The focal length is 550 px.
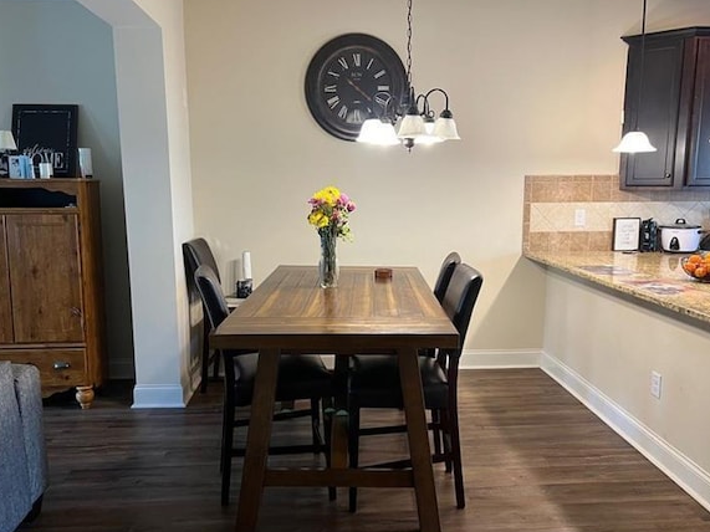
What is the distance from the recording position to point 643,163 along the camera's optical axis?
3.71m

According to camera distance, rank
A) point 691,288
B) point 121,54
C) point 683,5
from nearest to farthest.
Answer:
point 691,288 < point 121,54 < point 683,5

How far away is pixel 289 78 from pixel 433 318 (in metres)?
2.25

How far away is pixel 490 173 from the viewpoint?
3848 millimetres

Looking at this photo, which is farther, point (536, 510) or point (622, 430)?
point (622, 430)

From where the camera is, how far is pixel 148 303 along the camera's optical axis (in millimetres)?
3295

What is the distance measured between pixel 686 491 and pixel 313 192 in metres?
2.69

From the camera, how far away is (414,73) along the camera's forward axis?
147 inches

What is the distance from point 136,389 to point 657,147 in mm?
3655

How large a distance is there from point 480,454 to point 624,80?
2.71 m

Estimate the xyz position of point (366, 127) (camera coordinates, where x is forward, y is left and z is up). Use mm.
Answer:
(2544, -52, 637)

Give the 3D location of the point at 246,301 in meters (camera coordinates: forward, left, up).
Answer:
(2.48, 0.48, -0.16)

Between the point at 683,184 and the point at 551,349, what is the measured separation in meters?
1.39

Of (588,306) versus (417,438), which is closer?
(417,438)

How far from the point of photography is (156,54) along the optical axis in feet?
10.1

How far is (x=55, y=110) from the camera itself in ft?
11.9

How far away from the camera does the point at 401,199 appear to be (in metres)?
3.85

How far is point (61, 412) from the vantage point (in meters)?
3.30

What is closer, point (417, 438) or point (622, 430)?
point (417, 438)

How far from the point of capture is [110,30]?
3.63 meters

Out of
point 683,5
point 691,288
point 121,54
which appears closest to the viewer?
point 691,288

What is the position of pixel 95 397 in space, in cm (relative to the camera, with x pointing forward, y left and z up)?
(352, 164, -83)

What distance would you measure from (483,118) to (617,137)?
0.96 meters
